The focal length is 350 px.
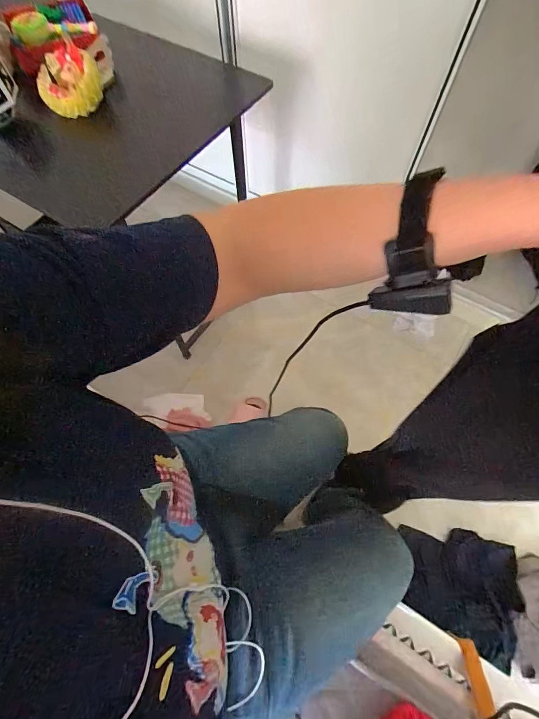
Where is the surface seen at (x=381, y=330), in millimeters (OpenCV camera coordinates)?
(437, -113, 1360)

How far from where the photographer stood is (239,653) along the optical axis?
1.457ft

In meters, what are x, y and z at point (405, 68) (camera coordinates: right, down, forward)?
(0.382, -0.820, 0.980)

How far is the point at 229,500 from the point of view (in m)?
0.58

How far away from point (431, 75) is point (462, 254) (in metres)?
1.05

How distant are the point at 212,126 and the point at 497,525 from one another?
4.466ft

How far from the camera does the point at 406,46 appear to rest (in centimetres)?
91.9

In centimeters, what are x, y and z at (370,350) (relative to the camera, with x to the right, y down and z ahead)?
(39.3, -3.6, 135.2)

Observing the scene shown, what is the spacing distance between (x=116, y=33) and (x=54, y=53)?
20.9 centimetres

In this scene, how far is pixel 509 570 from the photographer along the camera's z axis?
997mm

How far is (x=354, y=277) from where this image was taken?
1.048ft

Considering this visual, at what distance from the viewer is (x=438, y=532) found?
3.528ft

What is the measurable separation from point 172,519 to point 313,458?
0.43 metres

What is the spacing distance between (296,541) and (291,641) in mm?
128

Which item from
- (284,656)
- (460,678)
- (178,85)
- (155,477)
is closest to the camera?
(155,477)

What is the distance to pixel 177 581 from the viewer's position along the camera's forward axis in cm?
27.4

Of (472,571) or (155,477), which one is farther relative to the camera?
(472,571)

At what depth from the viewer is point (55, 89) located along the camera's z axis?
70.5cm

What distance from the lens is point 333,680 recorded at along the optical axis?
56.0cm

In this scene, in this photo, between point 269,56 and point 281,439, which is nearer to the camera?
point 281,439

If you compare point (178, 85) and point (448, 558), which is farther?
point (448, 558)

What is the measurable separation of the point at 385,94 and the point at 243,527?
1.24m

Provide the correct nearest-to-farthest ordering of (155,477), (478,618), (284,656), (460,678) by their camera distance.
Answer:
1. (155,477)
2. (284,656)
3. (460,678)
4. (478,618)
